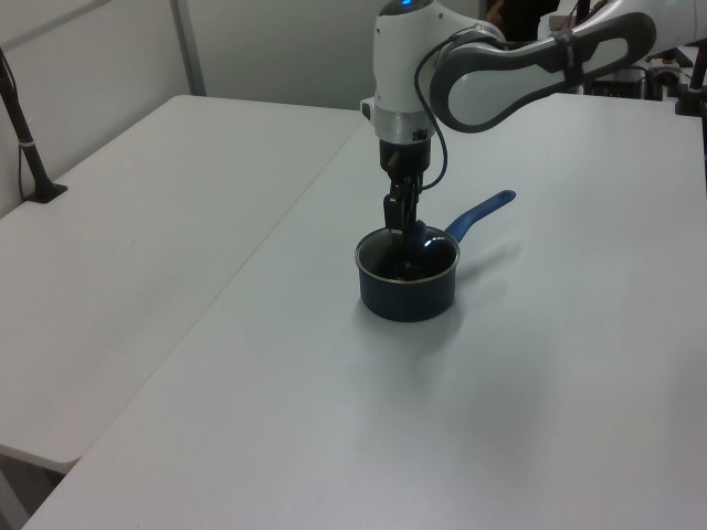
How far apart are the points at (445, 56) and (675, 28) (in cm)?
26.3
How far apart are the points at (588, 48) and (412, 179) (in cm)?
32.5
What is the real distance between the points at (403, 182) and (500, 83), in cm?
23.4
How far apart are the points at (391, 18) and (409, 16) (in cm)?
2.3
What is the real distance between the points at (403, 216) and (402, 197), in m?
0.034
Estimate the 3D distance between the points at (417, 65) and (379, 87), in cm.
6.6
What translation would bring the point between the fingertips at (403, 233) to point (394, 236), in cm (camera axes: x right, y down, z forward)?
-1.7, 0.7, -4.3
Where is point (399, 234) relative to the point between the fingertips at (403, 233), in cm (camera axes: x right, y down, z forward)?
-1.0, 0.4, -4.8
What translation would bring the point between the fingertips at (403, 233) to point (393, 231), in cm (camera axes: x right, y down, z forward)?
-1.9, -0.1, -4.8
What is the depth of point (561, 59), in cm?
76.7
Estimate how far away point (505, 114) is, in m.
0.805
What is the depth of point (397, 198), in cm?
96.5
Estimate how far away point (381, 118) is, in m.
0.919
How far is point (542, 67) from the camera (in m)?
0.772
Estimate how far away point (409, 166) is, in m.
0.952
